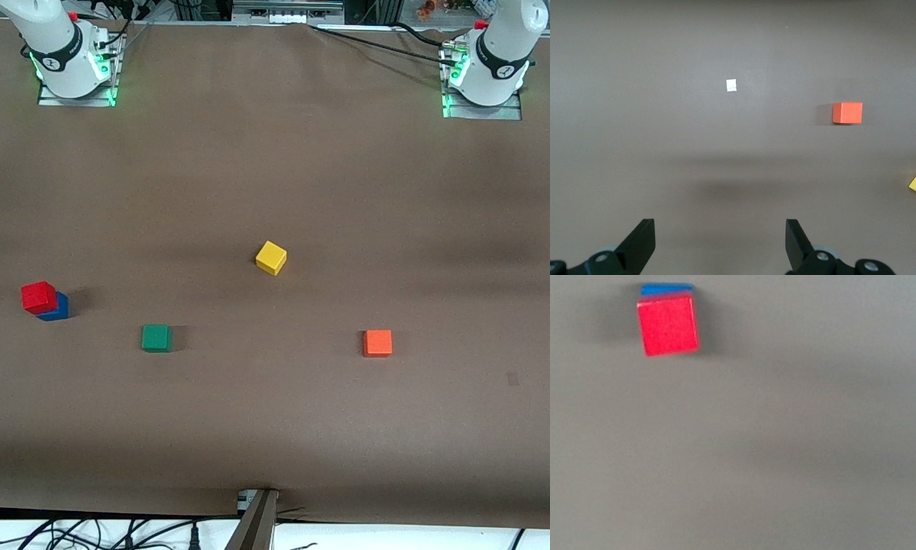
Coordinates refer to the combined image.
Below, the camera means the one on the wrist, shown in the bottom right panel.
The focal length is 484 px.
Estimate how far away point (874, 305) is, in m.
0.52
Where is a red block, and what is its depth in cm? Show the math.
Location: (668, 324)
Edges: (663, 295), (671, 353)
Size in the image = √((671 - 663)² + (353 - 295)²) = 59 px
Physical size ≈ 5.2 cm
Depth = focal length × physical size / size in the image = 484 × 5.2 / 59 = 42.7 cm
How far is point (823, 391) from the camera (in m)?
0.56
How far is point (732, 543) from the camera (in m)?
0.62
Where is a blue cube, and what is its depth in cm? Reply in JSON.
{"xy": [666, 287], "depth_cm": 46.8}
